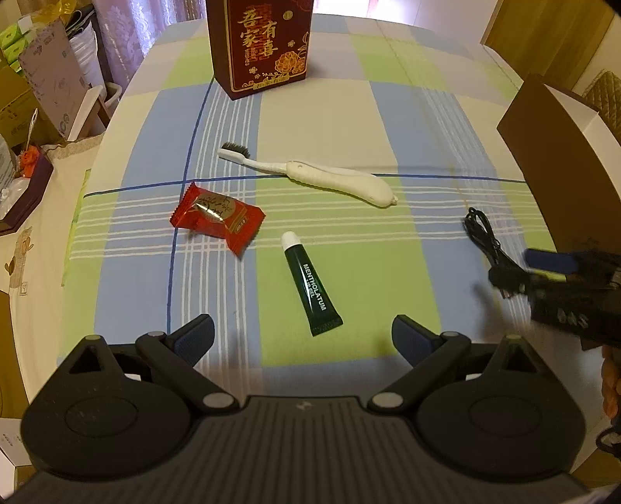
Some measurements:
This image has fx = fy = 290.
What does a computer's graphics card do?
It processes and produces the images that are shown on the screen.
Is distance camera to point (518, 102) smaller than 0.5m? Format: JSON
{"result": true}
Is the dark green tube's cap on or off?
The tube's white cap is on.
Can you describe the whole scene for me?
A gripper with two dark fingers is held over a table with a blue, green and cream checked cloth. Several small things are spread out on it, including a toothbrush, a red wrapped packet, a dark green tube and a bundle of black cable. Boxes and other clutter sit around the edges, and part of another black robot arm or gripper is visible on the right.
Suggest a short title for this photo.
Small items on a checked tablecloth
